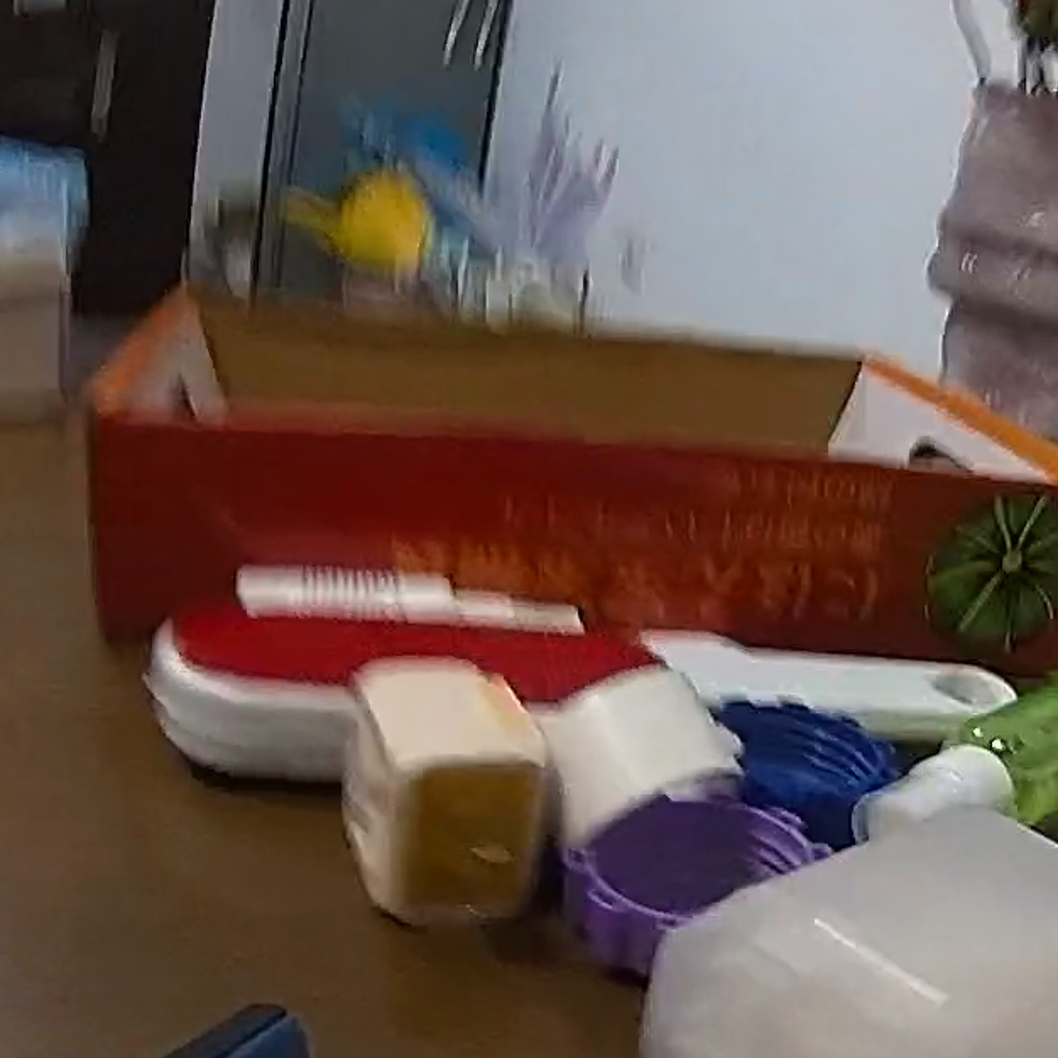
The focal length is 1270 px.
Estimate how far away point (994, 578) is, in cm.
41.8
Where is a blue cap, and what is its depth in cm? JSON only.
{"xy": [807, 754], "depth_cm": 31.6}
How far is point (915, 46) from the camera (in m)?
1.269
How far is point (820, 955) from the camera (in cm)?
19.5
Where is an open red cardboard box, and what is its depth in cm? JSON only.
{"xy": [587, 543], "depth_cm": 37.3}
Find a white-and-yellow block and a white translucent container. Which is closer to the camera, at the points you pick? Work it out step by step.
White-and-yellow block: at (452, 813), depth ≈ 24.5 cm
White translucent container: at (908, 1033), depth ≈ 18.4 cm
Compare the depths: 18.4 < 24.5
Answer: white translucent container
